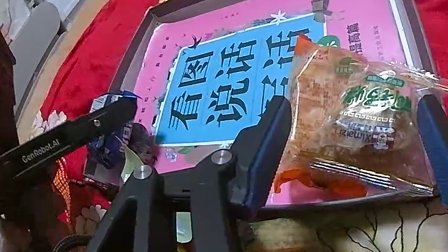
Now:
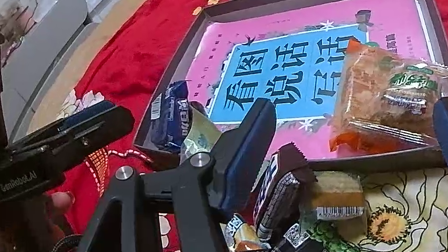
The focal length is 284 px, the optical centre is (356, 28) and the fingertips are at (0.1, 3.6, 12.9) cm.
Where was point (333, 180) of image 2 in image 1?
[279, 233]
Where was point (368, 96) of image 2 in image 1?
[319, 115]
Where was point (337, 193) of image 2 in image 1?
[285, 249]
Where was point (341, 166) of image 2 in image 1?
[291, 211]
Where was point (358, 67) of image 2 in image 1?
[306, 76]
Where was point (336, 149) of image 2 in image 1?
[281, 189]
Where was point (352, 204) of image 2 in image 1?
out of view
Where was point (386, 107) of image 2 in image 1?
[338, 138]
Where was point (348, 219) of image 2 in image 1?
out of view
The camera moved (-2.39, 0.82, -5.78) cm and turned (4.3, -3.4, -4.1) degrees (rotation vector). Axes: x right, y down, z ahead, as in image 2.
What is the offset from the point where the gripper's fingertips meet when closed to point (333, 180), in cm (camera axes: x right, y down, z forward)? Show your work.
Match in image 1: (279, 233)
Lens distortion: too large to triangulate
Depth by eye: about 15.7 cm
Right of the camera: about -1.4 cm
Down from the camera: about 9.4 cm
Offset = (right, down, depth) - fingertips = (-1.4, 9.4, 15.7) - (0.1, 3.6, 12.9) = (-1.5, 5.8, 2.8) cm
Would the fingertips close on that exact spot? no
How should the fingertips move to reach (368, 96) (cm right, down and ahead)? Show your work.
Match in image 1: (319, 115)
Lens distortion: small
Without the rotation = (319, 115) rotated by (-4.3, 3.4, 4.1) degrees = (328, 136)
Shift in x = 328 - 368 = -40 px
Pixels from centre = 328 - 356 = -28 px
Depth = (focal length * move right - pixels from centre * move ahead) / shift = (284 * (-2.39) - (-28) * (-5.78)) / (-40) = (-678.76 - 161.84) / (-40) = -840.6 / (-40) = 21.0 cm
Right of the camera = (x - centre x) * depth / focal length = (368 - 356) * 21.0 / 284 = 0.9 cm
Down from the camera = (y - centre y) * depth / focal length = (96 - 28) * 21.0 / 284 = 5.0 cm
Offset = (right, down, depth) - fingertips = (0.9, 5.0, 21.0) - (0.1, 3.6, 12.9) = (0.8, 1.4, 8.1) cm
Would the fingertips close on that exact spot? no
